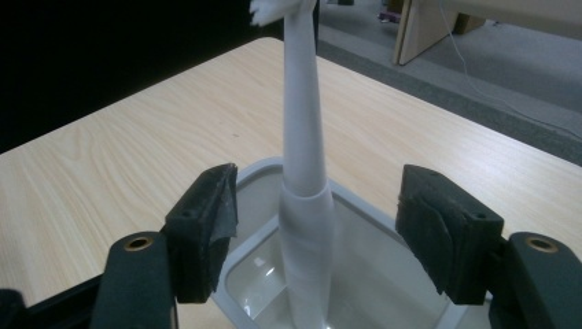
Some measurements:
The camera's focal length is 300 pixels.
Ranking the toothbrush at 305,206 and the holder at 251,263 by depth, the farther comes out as the holder.
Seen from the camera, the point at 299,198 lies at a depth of 4 inches.
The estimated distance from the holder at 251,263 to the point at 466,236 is 4 inches.
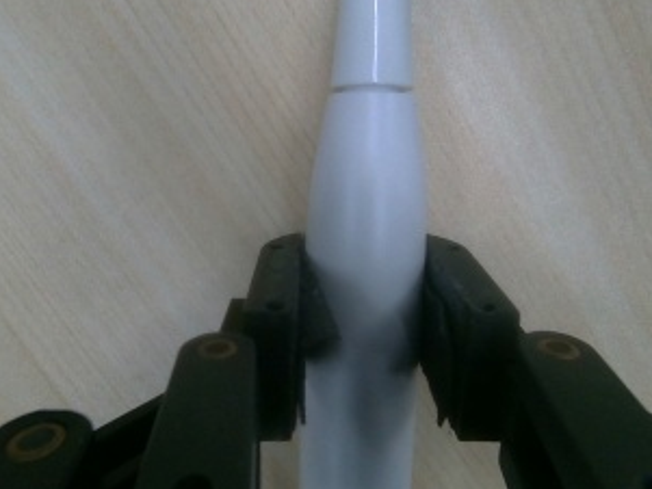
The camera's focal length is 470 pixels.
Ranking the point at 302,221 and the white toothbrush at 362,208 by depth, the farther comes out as the point at 302,221.
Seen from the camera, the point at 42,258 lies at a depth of 4 inches.
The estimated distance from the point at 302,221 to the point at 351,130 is 1 inch.
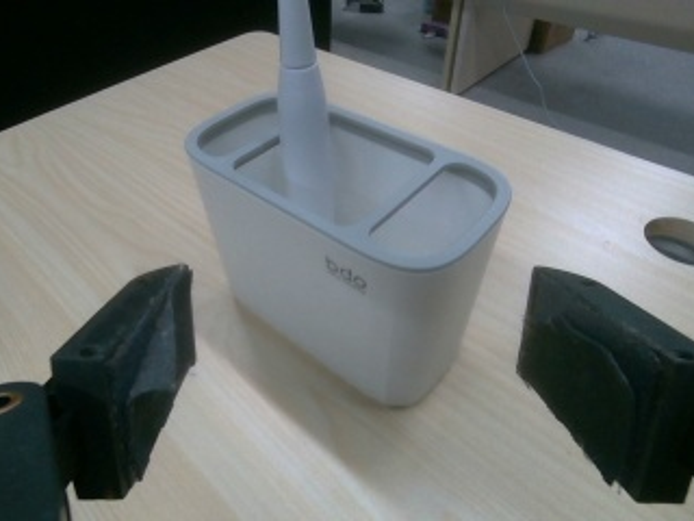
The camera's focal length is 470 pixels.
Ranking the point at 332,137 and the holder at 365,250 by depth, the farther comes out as the point at 332,137.
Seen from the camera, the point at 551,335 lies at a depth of 4 inches.
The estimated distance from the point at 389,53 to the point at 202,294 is 80 inches.
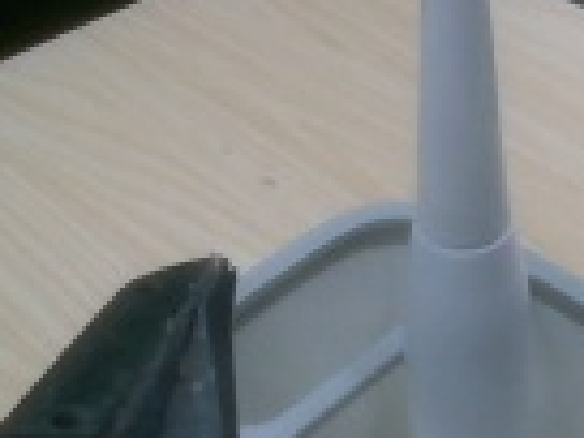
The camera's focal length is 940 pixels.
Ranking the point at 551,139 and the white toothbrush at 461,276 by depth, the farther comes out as the point at 551,139.
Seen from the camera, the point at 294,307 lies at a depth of 8 inches.
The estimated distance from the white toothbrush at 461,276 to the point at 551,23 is 14 inches.
